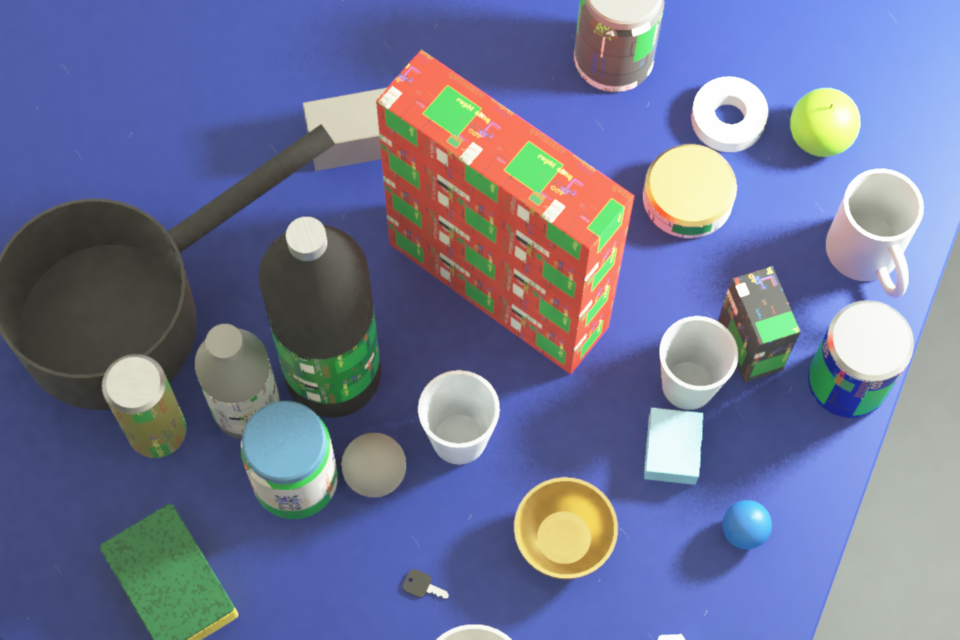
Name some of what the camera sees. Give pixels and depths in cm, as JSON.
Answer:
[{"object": "pot", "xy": [114, 282], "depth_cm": 175.1}, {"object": "box", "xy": [500, 211], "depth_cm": 151.6}]

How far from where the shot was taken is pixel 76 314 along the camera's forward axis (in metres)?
1.739

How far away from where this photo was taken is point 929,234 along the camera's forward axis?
5.835ft

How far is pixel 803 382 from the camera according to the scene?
1.724m

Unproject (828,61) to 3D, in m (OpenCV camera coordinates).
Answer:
(0.341, -0.253, 1.845)

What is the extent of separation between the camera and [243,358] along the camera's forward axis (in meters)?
1.572

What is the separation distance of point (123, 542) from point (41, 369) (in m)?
0.165

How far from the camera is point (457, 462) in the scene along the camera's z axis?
168.5cm

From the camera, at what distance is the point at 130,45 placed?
6.056 feet

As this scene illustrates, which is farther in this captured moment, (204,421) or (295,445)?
(204,421)

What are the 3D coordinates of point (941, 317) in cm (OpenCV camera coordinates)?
(66.1, -0.4, 270.5)

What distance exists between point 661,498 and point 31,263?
24.01 inches

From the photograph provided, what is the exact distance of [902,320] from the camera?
162.9 cm

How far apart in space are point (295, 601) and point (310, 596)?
0.045ft

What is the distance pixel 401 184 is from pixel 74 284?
13.61 inches

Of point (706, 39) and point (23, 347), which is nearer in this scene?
point (23, 347)

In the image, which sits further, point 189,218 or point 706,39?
point 706,39

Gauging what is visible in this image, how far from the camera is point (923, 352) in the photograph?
8.811 ft
